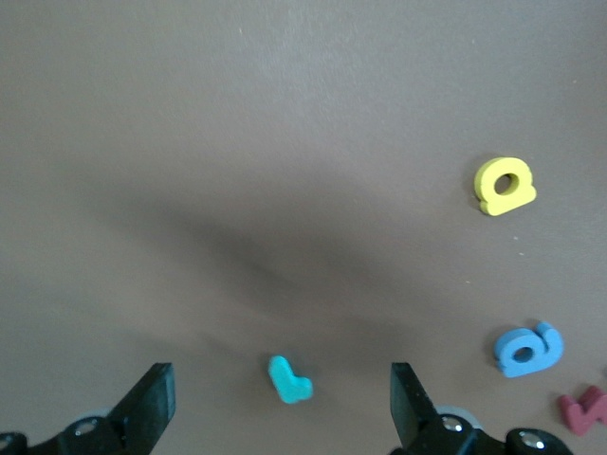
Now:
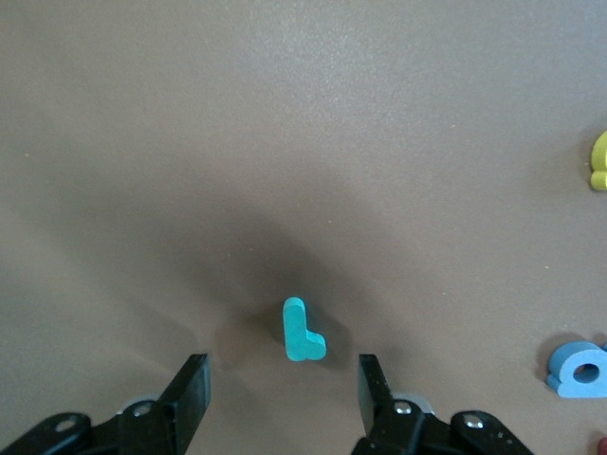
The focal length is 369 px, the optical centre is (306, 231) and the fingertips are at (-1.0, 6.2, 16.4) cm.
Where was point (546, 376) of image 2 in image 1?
[495, 362]
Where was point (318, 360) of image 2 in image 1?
[306, 399]
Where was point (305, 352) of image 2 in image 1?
[293, 394]
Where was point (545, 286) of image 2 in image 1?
[472, 293]
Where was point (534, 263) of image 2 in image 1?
[458, 277]
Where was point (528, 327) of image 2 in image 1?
[469, 328]
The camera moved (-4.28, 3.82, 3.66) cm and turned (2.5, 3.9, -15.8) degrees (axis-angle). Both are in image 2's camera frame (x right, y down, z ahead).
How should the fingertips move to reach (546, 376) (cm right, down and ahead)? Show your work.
Match in image 1: (495, 362)
Lens distortion: small
With the camera's turn undone = (495, 362) rotated by (-2.5, -3.9, 15.8) degrees = (424, 419)
Parallax in x = 424 - 546 = -122 px
Pixels from centre = 424 - 306 = 118 px
Depth = (focal length * move right - pixels from centre * move ahead) / parallax = (369 * (-4.28) - 118 * 3.66) / (-122) = (-1579.32 - 431.88) / (-122) = -2011.2 / (-122) = 16.5 cm
Right of the camera: about 10.9 cm
Down from the camera: about 6.6 cm
From the fingertips = (right, down, depth) - fingertips = (10.9, 6.6, 16.5) - (-1.0, 6.2, 16.4) = (11.9, 0.4, 0.1) cm
Is that point where the fingertips would close? no
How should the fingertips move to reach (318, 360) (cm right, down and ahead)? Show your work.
Match in image 1: (306, 399)
Lens distortion: small
With the camera's turn undone = (306, 399) rotated by (-2.5, -3.9, 15.8) degrees = (232, 410)
Parallax in x = 232 - 318 = -86 px
Pixels from centre = 232 - 306 = -74 px
Depth = (focal length * move right - pixels from centre * move ahead) / parallax = (369 * (-4.28) - (-74) * 3.66) / (-86) = (-1579.32 - (-270.84)) / (-86) = -1308.48 / (-86) = 15.2 cm
Right of the camera = (x - centre x) * depth / focal length = (318 - 306) * 15.2 / 369 = 0.5 cm
Down from the camera = (y - centre y) * depth / focal length = (360 - 231) * 15.2 / 369 = 5.3 cm
From the fingertips = (right, down, depth) - fingertips = (0.5, 5.3, 15.2) - (-1.0, 6.2, 16.4) = (1.5, -0.9, -1.2) cm
Is that point where the fingertips would close? yes
